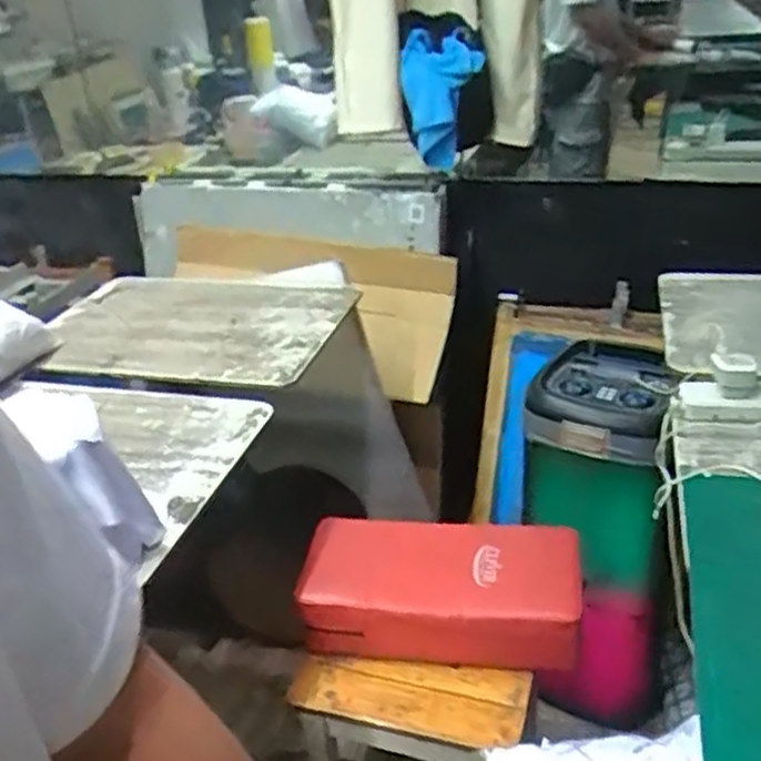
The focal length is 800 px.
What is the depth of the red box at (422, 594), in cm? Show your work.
Edge pixels: (295, 589), (581, 600)
Real size: about 43.2 cm
Apparent size = sqrt((581 - 295)^2 + (600 - 589)^2) = 286 px
Distance from the camera = focal length * real size / apparent size = 800 * 43.2 / 286 = 120.8 cm
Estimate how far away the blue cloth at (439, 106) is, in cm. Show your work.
Edge pixels: (460, 28), (422, 160)
Real size: about 26.5 cm
Apparent size = sqrt((460 - 422)^2 + (160 - 28)^2) = 137 px
Distance from the camera = focal length * real size / apparent size = 800 * 26.5 / 137 = 154.7 cm
